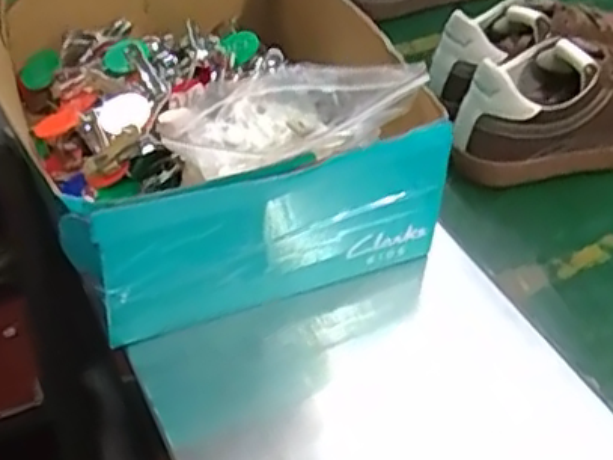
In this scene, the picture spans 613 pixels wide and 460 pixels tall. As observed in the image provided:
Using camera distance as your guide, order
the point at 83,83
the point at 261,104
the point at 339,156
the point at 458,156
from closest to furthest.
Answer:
1. the point at 339,156
2. the point at 261,104
3. the point at 83,83
4. the point at 458,156

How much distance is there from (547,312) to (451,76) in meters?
0.23

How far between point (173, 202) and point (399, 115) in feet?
0.48

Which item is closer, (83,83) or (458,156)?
(83,83)

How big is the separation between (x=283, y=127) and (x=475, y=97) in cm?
19.2

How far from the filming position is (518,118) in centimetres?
64.8

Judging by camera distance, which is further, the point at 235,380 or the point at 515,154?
the point at 515,154

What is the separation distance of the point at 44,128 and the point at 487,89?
1.076 ft

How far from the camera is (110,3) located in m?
0.68

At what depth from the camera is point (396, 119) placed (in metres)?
0.50

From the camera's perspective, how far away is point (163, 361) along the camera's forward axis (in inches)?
21.16

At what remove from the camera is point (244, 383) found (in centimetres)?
58.0

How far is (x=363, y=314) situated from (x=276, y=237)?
0.401 ft

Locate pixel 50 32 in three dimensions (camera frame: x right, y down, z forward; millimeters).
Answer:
(-205, -158, 672)

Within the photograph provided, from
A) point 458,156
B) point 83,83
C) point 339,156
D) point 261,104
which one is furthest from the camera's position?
point 458,156

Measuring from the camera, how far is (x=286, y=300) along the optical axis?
552 mm

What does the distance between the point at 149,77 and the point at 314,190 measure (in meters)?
0.17

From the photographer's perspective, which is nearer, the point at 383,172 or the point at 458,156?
the point at 383,172

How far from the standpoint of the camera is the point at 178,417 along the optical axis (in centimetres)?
57.1

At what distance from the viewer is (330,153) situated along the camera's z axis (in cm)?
48.4

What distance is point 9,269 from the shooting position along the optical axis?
3.170 feet

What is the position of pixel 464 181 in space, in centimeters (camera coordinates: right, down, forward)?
(12.5, -3.9, 68.4)

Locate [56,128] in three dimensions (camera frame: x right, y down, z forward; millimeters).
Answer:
(-179, -72, 605)
